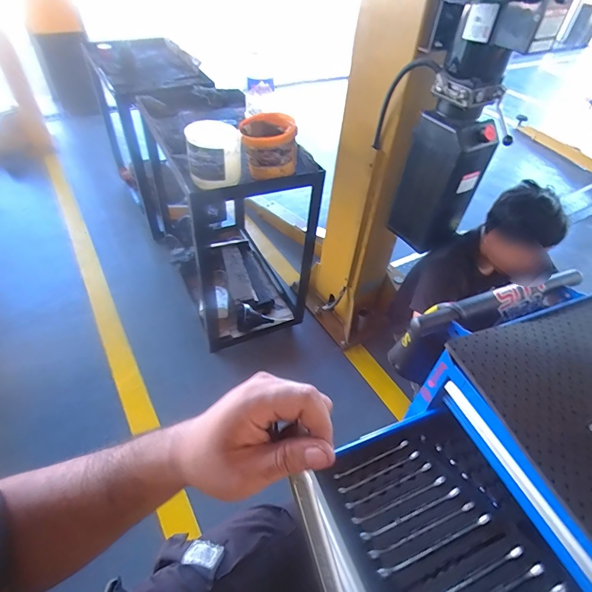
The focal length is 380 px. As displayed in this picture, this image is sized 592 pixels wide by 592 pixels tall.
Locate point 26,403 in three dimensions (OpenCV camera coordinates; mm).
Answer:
(-1105, 438, 1541)

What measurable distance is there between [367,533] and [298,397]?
1.504 ft

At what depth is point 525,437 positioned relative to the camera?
1.703ft

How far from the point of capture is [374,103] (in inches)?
57.36

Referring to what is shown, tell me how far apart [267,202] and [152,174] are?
2.619 ft

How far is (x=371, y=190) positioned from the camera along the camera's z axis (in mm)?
1472

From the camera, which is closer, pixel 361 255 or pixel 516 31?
pixel 516 31

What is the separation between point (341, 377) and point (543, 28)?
1.451 meters

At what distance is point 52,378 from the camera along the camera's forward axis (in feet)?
5.435

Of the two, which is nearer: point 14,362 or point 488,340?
point 488,340

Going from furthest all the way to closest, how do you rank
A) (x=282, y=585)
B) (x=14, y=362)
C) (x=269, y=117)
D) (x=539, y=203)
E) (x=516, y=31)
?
(x=14, y=362) → (x=269, y=117) → (x=539, y=203) → (x=516, y=31) → (x=282, y=585)

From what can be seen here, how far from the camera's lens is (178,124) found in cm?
183.4

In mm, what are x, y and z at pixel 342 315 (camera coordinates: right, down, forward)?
(240, 100, 1937)

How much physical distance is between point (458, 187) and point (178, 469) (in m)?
1.190

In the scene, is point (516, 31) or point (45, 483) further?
point (516, 31)

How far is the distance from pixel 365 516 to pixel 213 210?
2.256 meters

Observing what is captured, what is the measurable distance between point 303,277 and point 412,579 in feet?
4.288

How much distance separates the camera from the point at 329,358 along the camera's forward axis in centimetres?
187.8

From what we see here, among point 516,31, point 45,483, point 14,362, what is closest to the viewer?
point 45,483

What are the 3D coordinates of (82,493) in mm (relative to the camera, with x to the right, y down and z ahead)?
(-171, 159, 302)

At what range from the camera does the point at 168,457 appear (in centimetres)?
27.8

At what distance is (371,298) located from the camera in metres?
1.863

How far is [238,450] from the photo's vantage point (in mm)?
248
